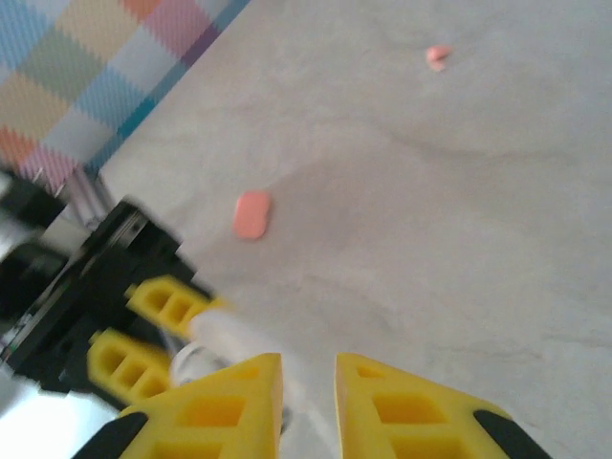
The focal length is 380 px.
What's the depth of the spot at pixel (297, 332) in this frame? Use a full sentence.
The camera's distance to the spot at pixel (297, 332) comes out to 41.3 cm.
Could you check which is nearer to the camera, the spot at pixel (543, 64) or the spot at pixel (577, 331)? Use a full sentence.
For the spot at pixel (543, 64) versus the spot at pixel (577, 331), closer to the camera is the spot at pixel (577, 331).
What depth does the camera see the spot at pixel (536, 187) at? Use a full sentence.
The camera's distance to the spot at pixel (536, 187) comes out to 35.3 cm.
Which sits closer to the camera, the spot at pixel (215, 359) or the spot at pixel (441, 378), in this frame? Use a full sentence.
Of the spot at pixel (215, 359) and the spot at pixel (441, 378), the shallower in depth is the spot at pixel (215, 359).
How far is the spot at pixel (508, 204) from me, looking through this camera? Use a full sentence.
The camera sees the spot at pixel (508, 204) at a depth of 36.0 cm.
